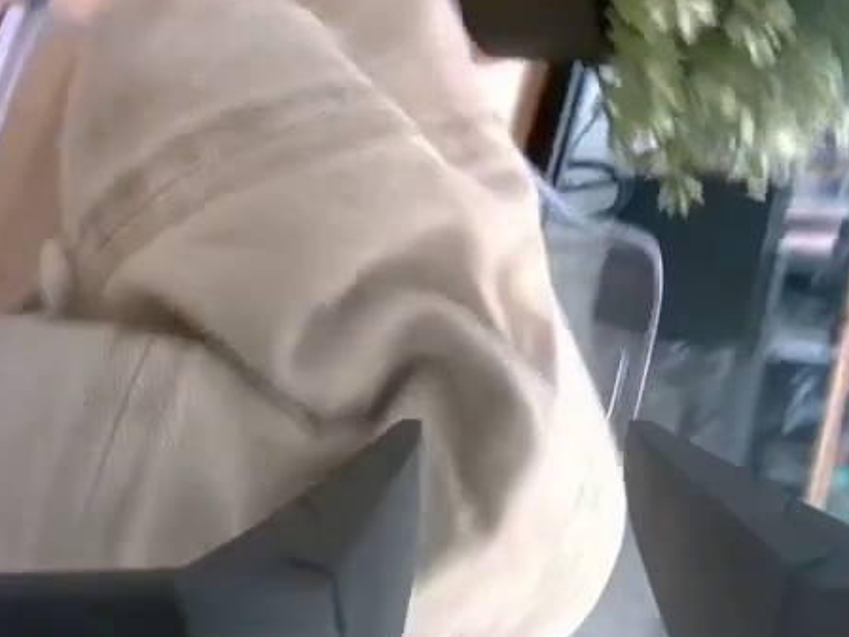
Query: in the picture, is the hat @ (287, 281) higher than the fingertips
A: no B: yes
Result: B
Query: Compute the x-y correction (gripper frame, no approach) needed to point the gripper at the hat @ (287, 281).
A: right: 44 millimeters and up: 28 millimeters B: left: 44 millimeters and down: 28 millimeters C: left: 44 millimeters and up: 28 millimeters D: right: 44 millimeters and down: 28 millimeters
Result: C
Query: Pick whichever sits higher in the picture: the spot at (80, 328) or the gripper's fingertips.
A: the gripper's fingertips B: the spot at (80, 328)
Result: B
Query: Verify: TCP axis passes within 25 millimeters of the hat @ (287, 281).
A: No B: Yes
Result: A
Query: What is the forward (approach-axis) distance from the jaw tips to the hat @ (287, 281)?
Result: 8 millimeters
